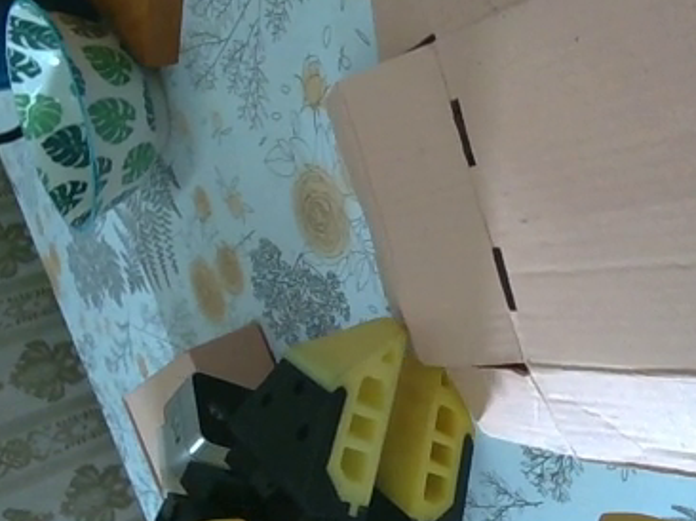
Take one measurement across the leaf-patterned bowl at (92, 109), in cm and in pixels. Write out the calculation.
Physical size ≈ 9.4 cm
Edge pixels: (70, 16), (114, 205)
Size in pixels = √((114 − 70)² + (205 − 16)²) = 194 px
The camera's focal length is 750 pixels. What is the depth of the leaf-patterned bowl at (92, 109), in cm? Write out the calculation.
Distance = focal length × physical size / size in pixels = 750 × 9.4 / 194 = 36.3 cm
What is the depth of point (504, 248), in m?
0.218
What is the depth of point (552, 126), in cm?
19.1
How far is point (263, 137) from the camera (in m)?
0.335
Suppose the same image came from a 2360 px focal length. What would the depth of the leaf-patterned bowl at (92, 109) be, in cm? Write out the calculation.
Distance = focal length × physical size / size in pixels = 2360 × 9.4 / 194 = 114.4 cm
